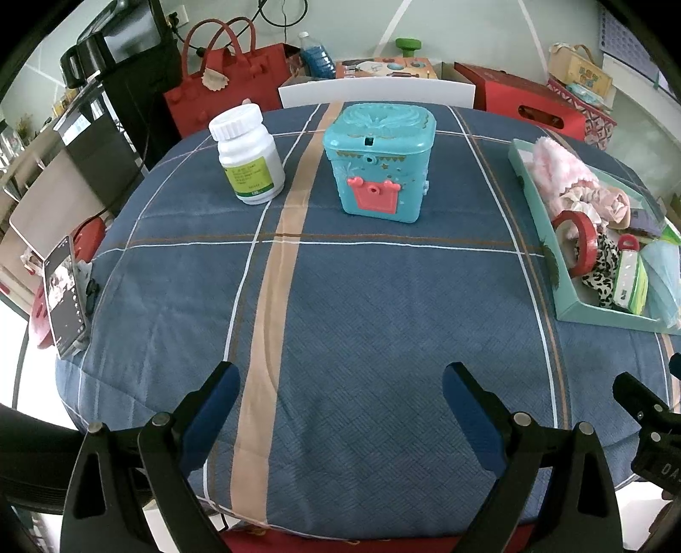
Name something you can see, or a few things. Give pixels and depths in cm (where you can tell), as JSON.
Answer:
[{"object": "teal toy box", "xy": [379, 163], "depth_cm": 16.9}, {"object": "phone", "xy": [64, 297]}, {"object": "white pill bottle", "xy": [249, 156], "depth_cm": 20.9}]

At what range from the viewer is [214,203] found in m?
0.27

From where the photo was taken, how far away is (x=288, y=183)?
0.885ft

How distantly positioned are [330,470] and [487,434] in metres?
0.10

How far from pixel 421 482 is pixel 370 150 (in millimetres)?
214

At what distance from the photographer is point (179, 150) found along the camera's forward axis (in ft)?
1.27

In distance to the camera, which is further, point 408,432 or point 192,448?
point 408,432

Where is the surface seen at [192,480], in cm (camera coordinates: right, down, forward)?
(-10.3, 13.2, 12.6)

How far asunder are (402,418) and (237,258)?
186 mm

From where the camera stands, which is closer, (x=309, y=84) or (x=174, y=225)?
(x=174, y=225)

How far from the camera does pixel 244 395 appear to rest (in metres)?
0.16

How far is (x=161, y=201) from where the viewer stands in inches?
11.55

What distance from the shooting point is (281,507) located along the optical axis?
0.12 metres

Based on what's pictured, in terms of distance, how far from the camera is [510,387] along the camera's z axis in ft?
0.45

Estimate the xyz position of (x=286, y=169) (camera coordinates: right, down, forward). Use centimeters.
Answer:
(-6.3, -14.8, 28.5)

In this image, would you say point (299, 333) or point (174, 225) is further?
point (174, 225)

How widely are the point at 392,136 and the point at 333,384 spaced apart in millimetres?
168

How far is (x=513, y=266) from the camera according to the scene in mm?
182
